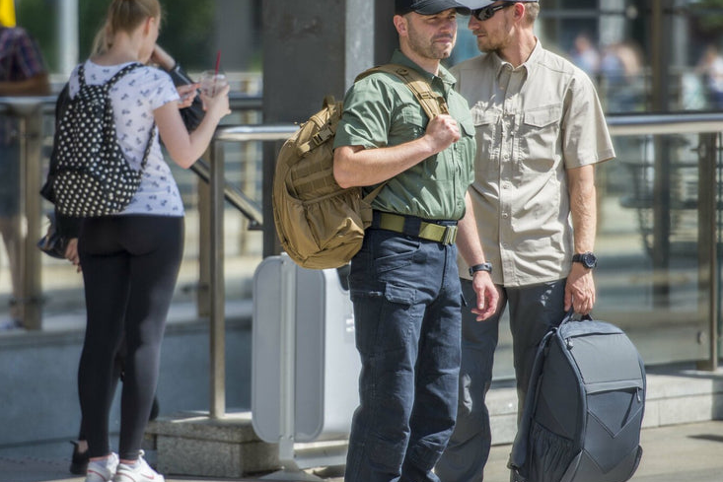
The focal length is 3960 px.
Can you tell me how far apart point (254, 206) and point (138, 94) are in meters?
3.53

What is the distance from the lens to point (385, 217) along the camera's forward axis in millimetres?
11041

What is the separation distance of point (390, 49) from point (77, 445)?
5.07 meters

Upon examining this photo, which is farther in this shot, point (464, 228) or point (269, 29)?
point (269, 29)

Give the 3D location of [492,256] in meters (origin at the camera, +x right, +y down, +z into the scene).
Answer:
(0.39, 0.05, 11.88)

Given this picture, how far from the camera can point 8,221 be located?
20.3 meters

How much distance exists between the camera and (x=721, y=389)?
1820 cm

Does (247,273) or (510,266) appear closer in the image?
(510,266)

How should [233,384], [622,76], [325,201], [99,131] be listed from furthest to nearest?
[622,76], [233,384], [99,131], [325,201]

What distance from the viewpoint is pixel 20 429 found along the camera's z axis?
20.9m

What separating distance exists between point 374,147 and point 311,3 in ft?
14.9

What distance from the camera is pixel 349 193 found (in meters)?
11.0

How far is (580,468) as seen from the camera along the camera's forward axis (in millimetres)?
11419

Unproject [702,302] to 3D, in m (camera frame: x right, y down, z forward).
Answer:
(1.61, 0.29, 18.67)

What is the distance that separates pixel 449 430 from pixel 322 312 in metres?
3.34

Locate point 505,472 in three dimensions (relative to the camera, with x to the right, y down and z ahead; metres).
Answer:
(0.56, 0.91, 15.48)

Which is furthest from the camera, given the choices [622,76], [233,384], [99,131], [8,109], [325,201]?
[622,76]

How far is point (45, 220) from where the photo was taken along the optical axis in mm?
20461

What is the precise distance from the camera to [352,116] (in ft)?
35.9

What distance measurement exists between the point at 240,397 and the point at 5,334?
9.16 ft

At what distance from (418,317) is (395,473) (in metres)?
0.45

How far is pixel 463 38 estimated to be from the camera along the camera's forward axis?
28.9m

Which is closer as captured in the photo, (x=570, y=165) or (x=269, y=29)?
(x=570, y=165)
